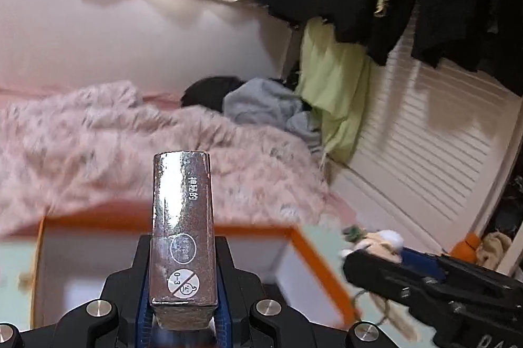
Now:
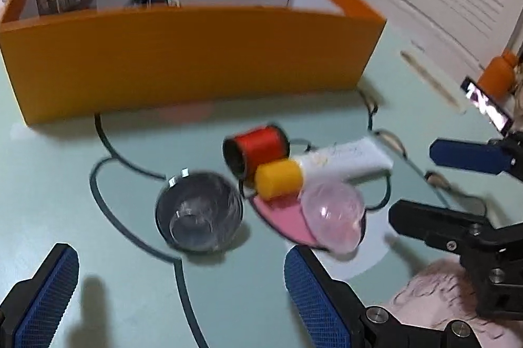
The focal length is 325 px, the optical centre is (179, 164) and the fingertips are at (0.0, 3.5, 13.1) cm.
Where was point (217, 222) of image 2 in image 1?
out of view
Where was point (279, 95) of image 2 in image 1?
out of view
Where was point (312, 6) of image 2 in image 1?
[299, 285]
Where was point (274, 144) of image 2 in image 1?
out of view
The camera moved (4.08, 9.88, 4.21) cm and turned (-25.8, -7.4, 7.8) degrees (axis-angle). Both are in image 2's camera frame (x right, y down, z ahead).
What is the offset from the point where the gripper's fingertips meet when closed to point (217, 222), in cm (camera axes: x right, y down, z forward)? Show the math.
Match in image 1: out of view, so can't triangulate
Depth ≈ 13.2 cm
Right of the camera = (x - centre x) × depth / focal length = (217 - 179) × 13.2 / 325 = 1.5 cm
Down from the camera = (y - centre y) × depth / focal length = (222 - 164) × 13.2 / 325 = 2.4 cm
From the fingertips = (right, down, depth) - fingertips = (1.5, 2.4, 13.2) - (0.0, 3.5, 13.1) = (1.5, -1.1, 0.1) cm
If I closed now, would that point be between the fingertips? maybe
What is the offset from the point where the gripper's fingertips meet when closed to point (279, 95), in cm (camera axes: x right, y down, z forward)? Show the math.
Match in image 1: out of view, so can't triangulate
Depth ≈ 21.1 cm
Right of the camera ≈ 6.8 cm
Down from the camera ≈ -4.7 cm
From the fingertips = (right, down, depth) - fingertips = (6.8, -4.7, 21.1) - (0.0, 3.5, 13.1) = (6.8, -8.2, 8.0) cm
If I closed now, would that point be between the fingertips? no
